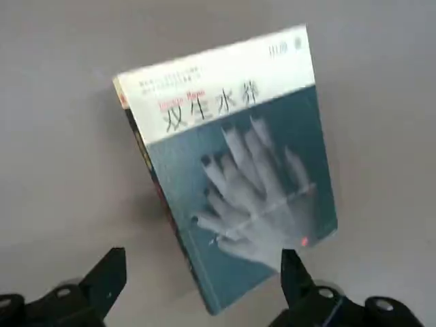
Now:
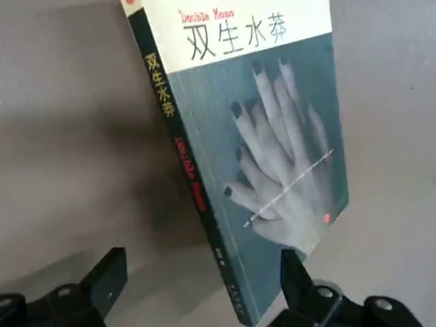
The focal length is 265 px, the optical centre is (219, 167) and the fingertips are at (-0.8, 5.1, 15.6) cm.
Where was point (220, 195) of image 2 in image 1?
[187, 222]
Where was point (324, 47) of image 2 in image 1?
[306, 98]
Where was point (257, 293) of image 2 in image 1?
[220, 293]
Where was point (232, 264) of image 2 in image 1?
[197, 271]
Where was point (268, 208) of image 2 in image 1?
[234, 231]
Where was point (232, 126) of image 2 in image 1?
[200, 172]
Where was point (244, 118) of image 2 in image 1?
[212, 165]
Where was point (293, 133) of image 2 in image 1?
[264, 173]
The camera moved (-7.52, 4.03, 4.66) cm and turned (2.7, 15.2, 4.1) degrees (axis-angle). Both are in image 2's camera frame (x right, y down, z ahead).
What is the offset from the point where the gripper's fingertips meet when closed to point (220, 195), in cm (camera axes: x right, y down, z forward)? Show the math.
Match in image 1: (187, 222)
Lens distortion: small
Without the rotation = (187, 222) rotated by (-2.7, -15.2, -4.1) degrees = (116, 245)
Parallax in x = 116 - 220 = -104 px
Pixels from centre = 116 - 219 = -103 px
Depth = (focal length * move right - pixels from centre * move ahead) / parallax = (265 * (-7.52) - (-103) * 4.66) / (-104) = (-1992.8 - (-479.98)) / (-104) = -1512.82 / (-104) = 14.5 cm
Right of the camera = (x - centre x) * depth / focal length = (220 - 219) * 14.5 / 265 = 0.1 cm
Down from the camera = (y - centre y) * depth / focal length = (195 - 167) * 14.5 / 265 = 1.5 cm
From the fingertips = (right, down, depth) - fingertips = (0.1, 1.5, 14.5) - (-0.8, 5.1, 15.6) = (0.9, -3.6, -1.1) cm
Would closing now pinch that exact spot? no
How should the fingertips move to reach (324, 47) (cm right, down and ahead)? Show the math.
Match in image 1: (306, 98)
Lens distortion: small
Without the rotation = (306, 98) rotated by (-2.7, -15.2, -4.1) degrees = (228, 111)
Parallax in x = 228 - 324 = -96 px
Pixels from centre = 228 - 219 = 9 px
Depth = (focal length * move right - pixels from centre * move ahead) / parallax = (265 * (-7.52) - 9 * 4.66) / (-96) = (-1992.8 - 41.94) / (-96) = -2034.74 / (-96) = 21.2 cm
Right of the camera: about 8.5 cm
Down from the camera: about -9.7 cm
From the fingertips = (right, down, depth) - fingertips = (8.5, -9.7, 21.2) - (-0.8, 5.1, 15.6) = (9.3, -14.8, 5.6) cm
Would closing now pinch that exact spot? no
